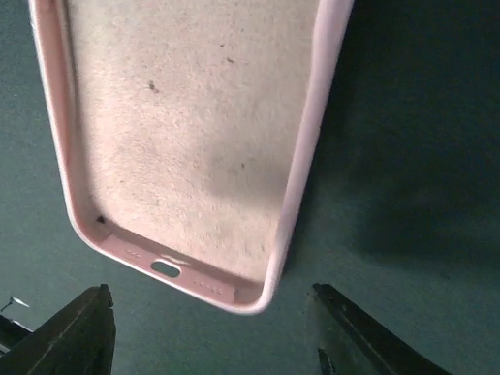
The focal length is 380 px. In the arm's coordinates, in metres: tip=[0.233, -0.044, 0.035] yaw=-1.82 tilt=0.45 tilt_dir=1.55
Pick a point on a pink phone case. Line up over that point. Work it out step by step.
Pink phone case: pixel (188, 50)
Spot straight below the gripper: (245, 241)
Offset right in the picture ≈ -0.018 m
Offset up in the picture ≈ 0.055 m
Picture right, in the arm's axes = (cos(yaw), sin(yaw)) = (cos(-1.82), sin(-1.82)) = (-0.247, -0.969)
Picture up, in the arm's axes = (-sin(yaw), cos(yaw)) = (0.969, -0.247)
Move = offset right × picture right + offset up × picture up = -0.018 × (-0.247, -0.969) + 0.055 × (0.969, -0.247) = (0.058, 0.004) m
Goal = tip + move = (0.233, -0.044) + (0.058, 0.004) = (0.291, -0.040) m
Distance to move = √(0.058² + 0.004²) = 0.058 m
Lined up before moving (within 0.02 m)? 0.058 ≥ 0.02, so no
